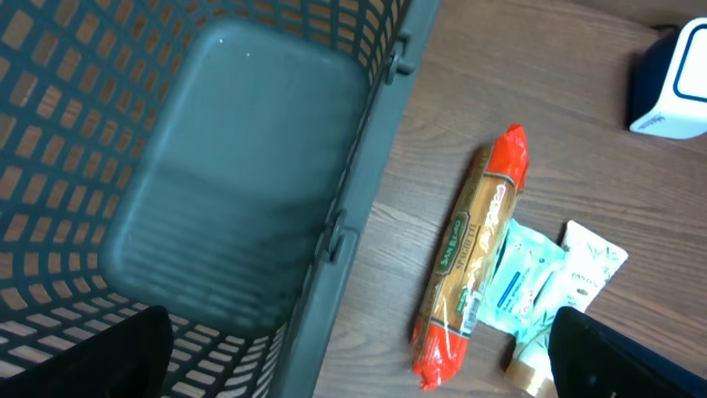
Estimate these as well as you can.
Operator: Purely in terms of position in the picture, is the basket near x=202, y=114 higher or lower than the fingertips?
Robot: Higher.
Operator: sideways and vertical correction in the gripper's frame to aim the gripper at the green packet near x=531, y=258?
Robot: Right by 0.209 m, down by 0.176 m.
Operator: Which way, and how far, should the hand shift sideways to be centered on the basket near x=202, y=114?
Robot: Left by 0.189 m.
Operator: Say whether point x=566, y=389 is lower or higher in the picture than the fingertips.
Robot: Lower.
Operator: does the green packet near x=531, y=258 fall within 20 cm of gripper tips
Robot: Nope.
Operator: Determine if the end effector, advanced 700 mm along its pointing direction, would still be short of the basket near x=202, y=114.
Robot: Nope.
